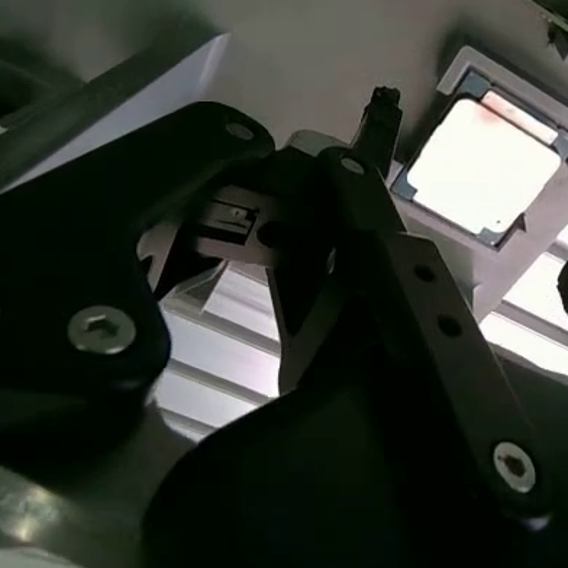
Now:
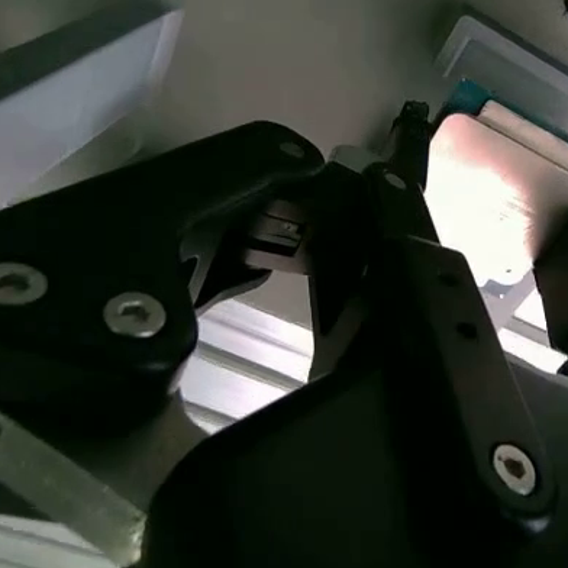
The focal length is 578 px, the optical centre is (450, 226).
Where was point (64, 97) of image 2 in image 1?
[148, 110]
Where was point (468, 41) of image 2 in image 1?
[468, 66]
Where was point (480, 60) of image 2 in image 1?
[478, 82]
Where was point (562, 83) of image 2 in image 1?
[545, 102]
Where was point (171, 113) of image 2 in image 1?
hidden
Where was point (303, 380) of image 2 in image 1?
hidden
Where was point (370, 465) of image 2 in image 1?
on the gripper
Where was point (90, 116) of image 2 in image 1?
hidden
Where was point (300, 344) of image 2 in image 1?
hidden
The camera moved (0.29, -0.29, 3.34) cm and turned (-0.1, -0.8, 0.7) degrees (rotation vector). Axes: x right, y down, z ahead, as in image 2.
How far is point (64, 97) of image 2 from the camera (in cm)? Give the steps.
In image 1: (148, 110)
Lens distortion: too large to triangulate
Depth ~ 12.3 cm
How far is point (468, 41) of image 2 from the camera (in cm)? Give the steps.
In image 1: (468, 66)
Lens distortion: small
Corrected for the turn = (468, 66) rotated by (0.1, 0.8, -0.7) degrees = (474, 65)
Disparity in y = 65 - 41 = 24 px
Pixels from centre = 65 - 226 = -161 px
Depth = (focal length * move down - pixels from centre * move ahead) / disparity = (578 * (-0.29) - (-161) * 3.34) / 24 = (-167.62 - (-537.74)) / 24 = 370.12 / 24 = 15.4 cm
